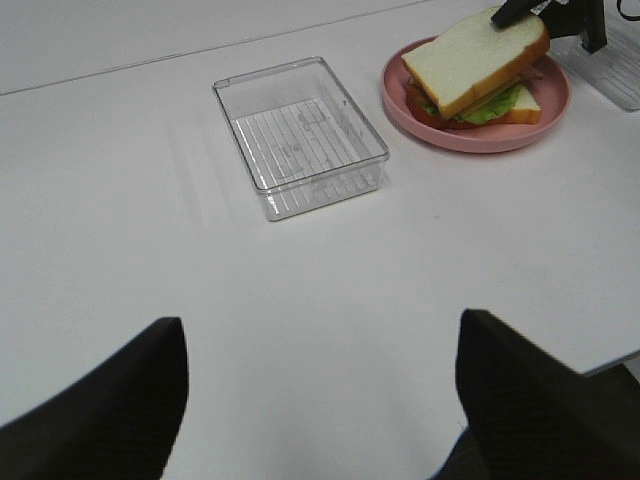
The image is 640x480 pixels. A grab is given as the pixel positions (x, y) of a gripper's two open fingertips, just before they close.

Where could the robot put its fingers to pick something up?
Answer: [[337, 135], [381, 134]]

